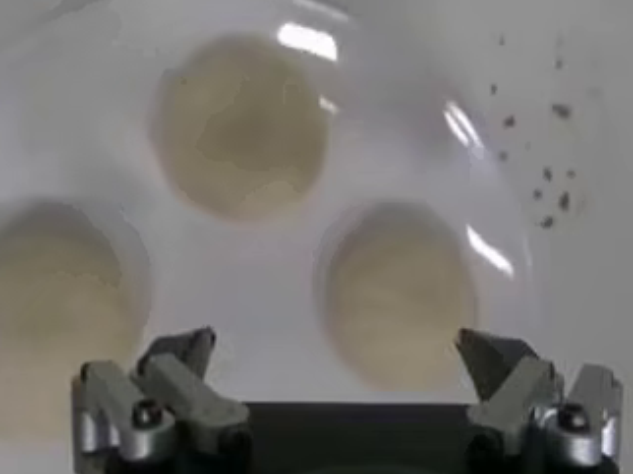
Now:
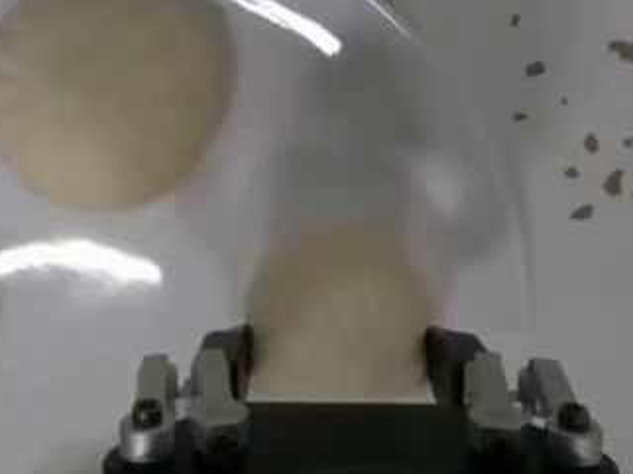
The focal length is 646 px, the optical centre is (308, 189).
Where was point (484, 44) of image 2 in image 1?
[473, 103]
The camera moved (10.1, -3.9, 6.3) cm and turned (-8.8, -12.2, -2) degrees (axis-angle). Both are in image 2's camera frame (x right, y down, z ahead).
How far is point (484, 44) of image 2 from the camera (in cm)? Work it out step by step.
Match in image 1: (473, 103)
Lens distortion: small
Without the rotation = (473, 103) rotated by (8.8, 12.2, 2) degrees = (645, -4)
Shift in x = 645 - 484 = 161 px
Pixels from centre = 645 - 308 = 337 px
Depth = (focal length × move right - pixels from centre × move ahead) / shift = (646 × 10.1 - 337 × 6.3) / 161 = (6524.6 - 2123.1) / 161 = 4401.5 / 161 = 27.3 cm
